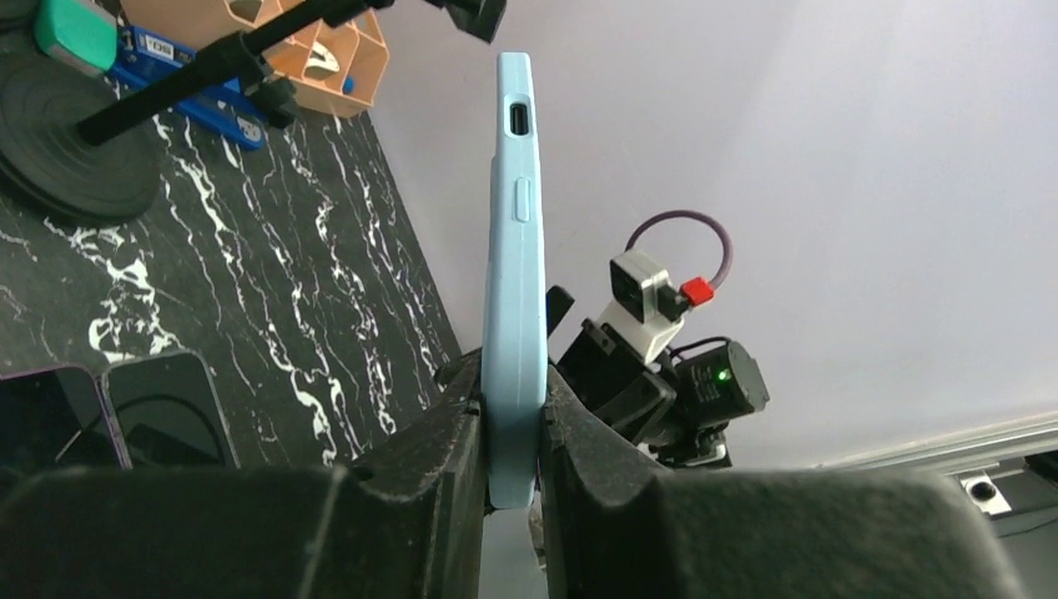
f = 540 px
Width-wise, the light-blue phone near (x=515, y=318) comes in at 1.3 cm.
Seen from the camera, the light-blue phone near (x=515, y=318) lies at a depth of 12.0 cm.
